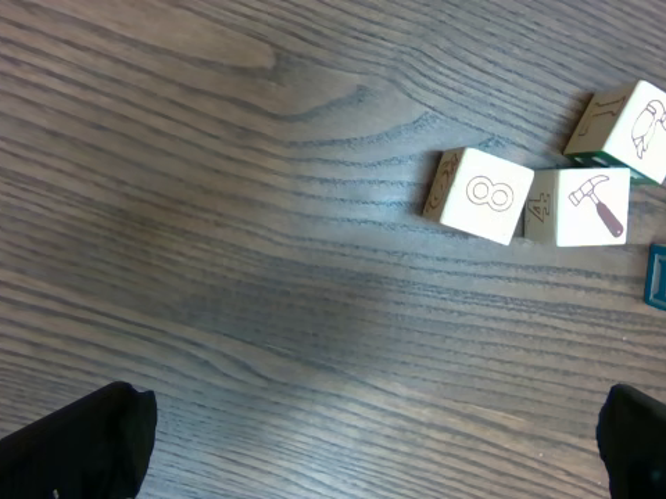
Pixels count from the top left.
**Estimate the camera's range to the spot at pixel (169, 226).
[A] 7.5 inches
[B] 11.7 inches**
[A]

**depth of the spot at pixel (154, 160)
[A] 31.5 inches
[B] 15.2 inches
[C] 65.2 inches
[D] 7.3 inches**
[D]

**Depth to the spot at pixel (86, 47), please.
[A] 4.9 inches
[B] 7.1 inches**
[B]

**How far back from the lens is the spot at pixel (54, 197)?
[A] 11.0 inches
[B] 7.3 inches**
[B]

**From this vantage point, how far off is the spot at pixel (397, 279)?
[A] 15.8 inches
[B] 7.8 inches**
[B]

